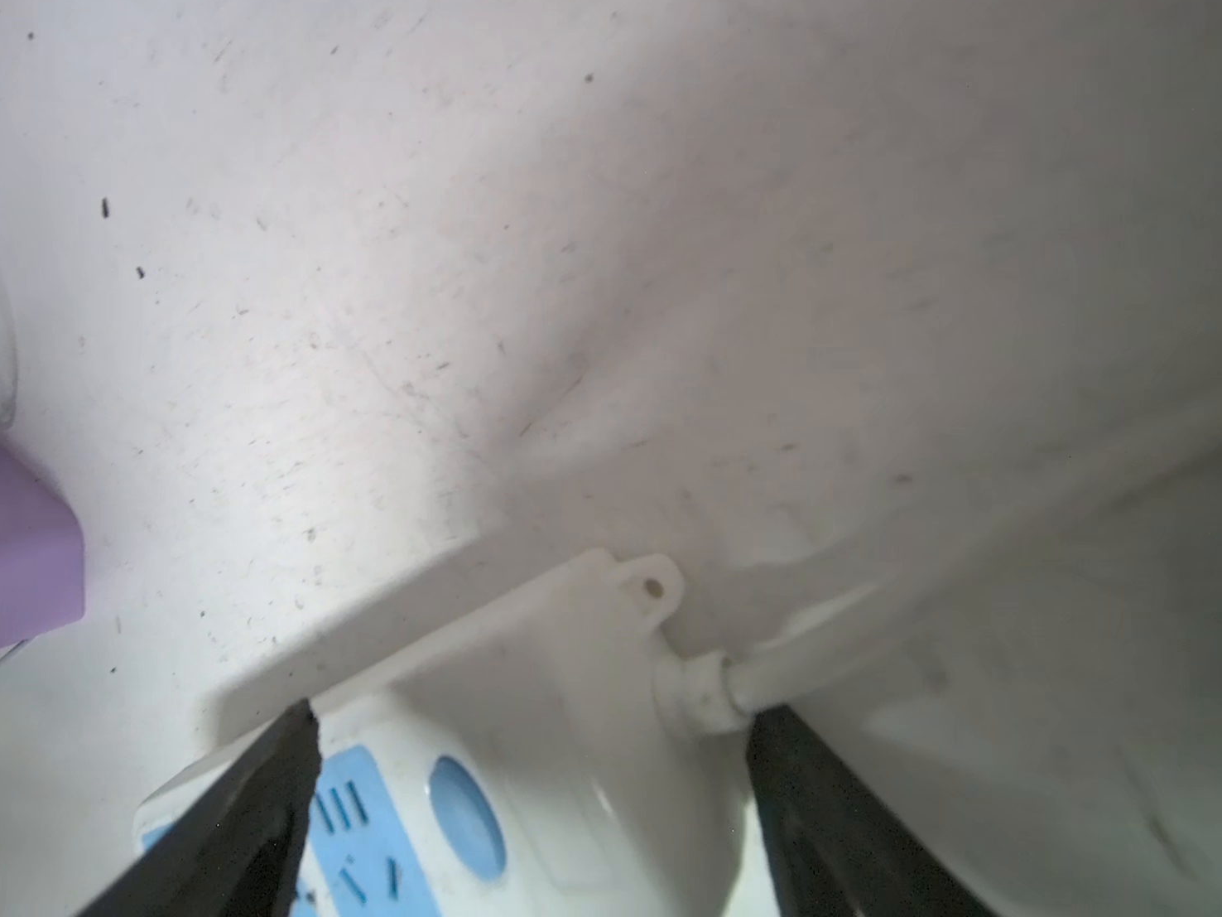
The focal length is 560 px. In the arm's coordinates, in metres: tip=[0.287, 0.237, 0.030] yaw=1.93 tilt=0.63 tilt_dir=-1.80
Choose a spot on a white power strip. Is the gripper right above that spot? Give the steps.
White power strip: pixel (564, 680)
Where the gripper would land: (540, 732)
Error right in the image ≈ 0.007 m
Error up in the image ≈ 0.012 m
Image right, in the arm's axes = (cos(yaw), sin(yaw)) = (cos(1.93), sin(1.93)) = (-0.352, 0.936)
Image up, in the arm's axes = (-sin(yaw), cos(yaw)) = (-0.936, -0.352)
Move = error right * image right + error up * image up = 0.007 * (-0.352, 0.936) + 0.012 * (-0.936, -0.352) = (-0.014, 0.002) m
Target = tip + move = (0.287, 0.237) + (-0.014, 0.002) = (0.273, 0.239) m
Length of the move = sqrt((-0.014)^2 + 0.002^2) = 0.014 m
Lined up (within 0.02 m)? 0.014 < 0.02, so yes
